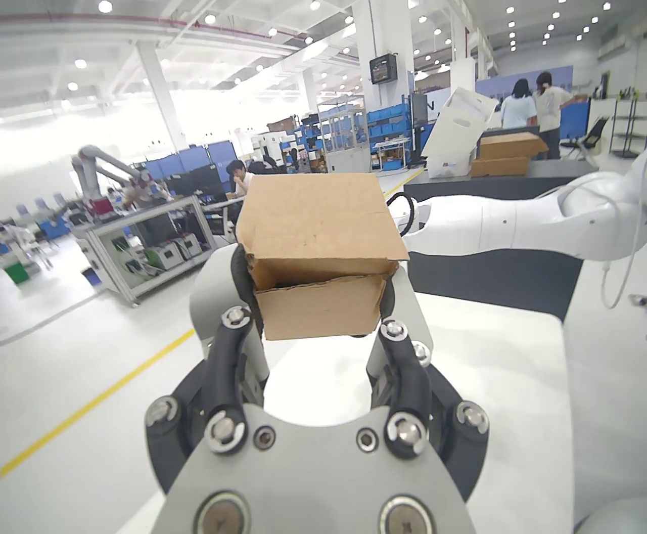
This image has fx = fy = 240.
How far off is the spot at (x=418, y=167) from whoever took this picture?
Looking through the camera, the spot at (x=418, y=167) is about 6542 millimeters away.

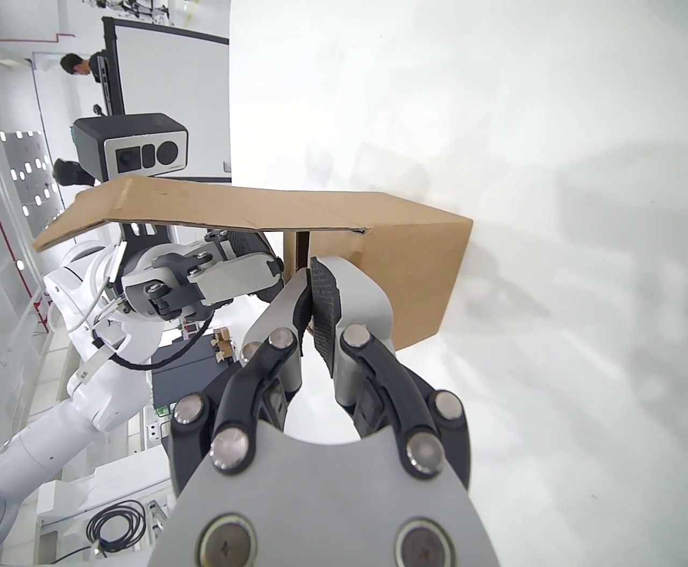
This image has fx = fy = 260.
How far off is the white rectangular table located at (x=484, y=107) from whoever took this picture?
Looking through the camera, the white rectangular table located at (x=484, y=107) is about 126 millimeters away.

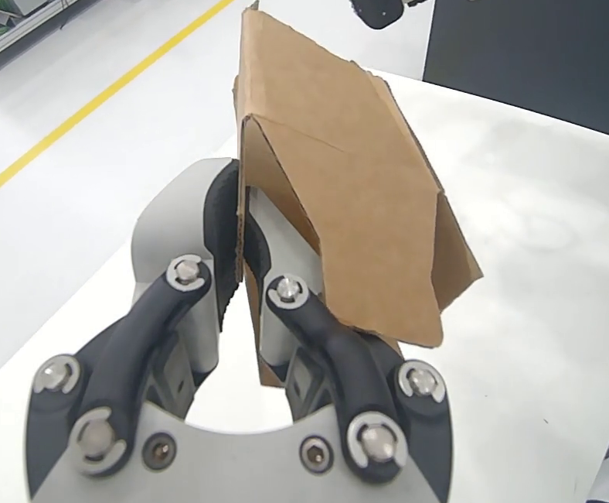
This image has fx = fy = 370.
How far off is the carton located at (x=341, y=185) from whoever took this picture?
Looking through the camera, the carton located at (x=341, y=185) is about 115 millimeters away.

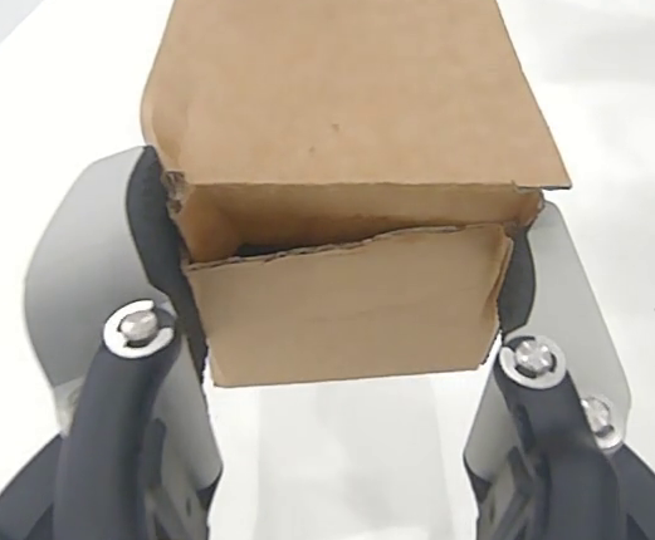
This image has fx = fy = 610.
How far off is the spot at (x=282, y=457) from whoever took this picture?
Looking through the camera, the spot at (x=282, y=457) is about 288 millimeters away.

